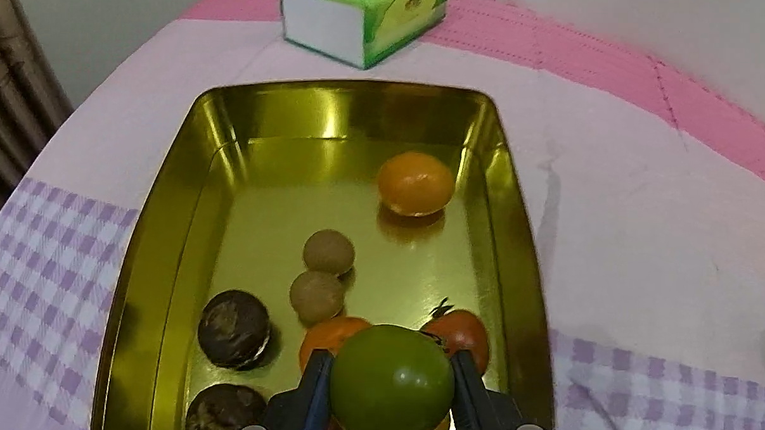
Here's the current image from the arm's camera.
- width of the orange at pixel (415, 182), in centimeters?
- 4.2cm.
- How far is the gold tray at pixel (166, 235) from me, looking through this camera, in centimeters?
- 17.8cm.
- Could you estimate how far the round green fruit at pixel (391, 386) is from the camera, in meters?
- 0.094m.
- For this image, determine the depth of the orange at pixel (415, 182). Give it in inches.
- 7.8in.
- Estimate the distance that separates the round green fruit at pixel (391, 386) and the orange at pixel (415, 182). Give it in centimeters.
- 12.7cm.
